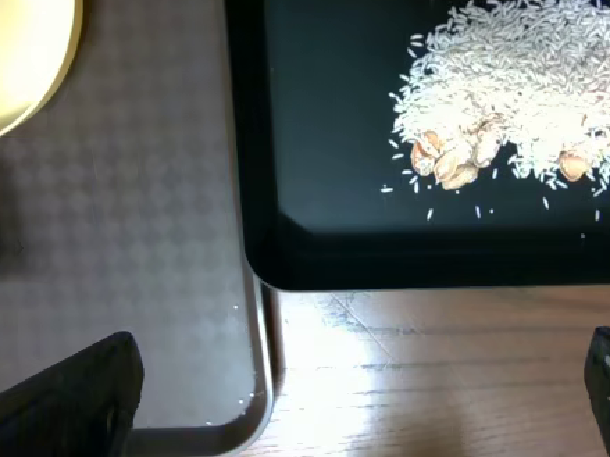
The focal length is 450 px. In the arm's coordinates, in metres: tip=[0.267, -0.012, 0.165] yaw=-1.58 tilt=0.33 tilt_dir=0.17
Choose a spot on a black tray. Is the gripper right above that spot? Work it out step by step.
Black tray: at (325, 14)
Where the gripper would land: (373, 232)
Gap right in the picture ≈ -0.028 m
Gap up in the picture ≈ 0.125 m
Picture right, in the arm's axes = (cos(yaw), sin(yaw)) = (cos(-1.58), sin(-1.58)) = (-0.009, -1.000)
Picture up, in the arm's axes = (-sin(yaw), cos(yaw)) = (1.000, -0.009)
Move = gap right · picture right + gap up · picture up = -0.028 · (-0.009, -1.000) + 0.125 · (1.000, -0.009) = (0.125, 0.027) m
Goal = tip + move = (0.267, -0.012) + (0.125, 0.027) = (0.392, 0.015) m
Distance to move = √(0.125² + 0.027²) = 0.128 m
Lined up (within 0.02 m)? 0.128 ≥ 0.02, so no
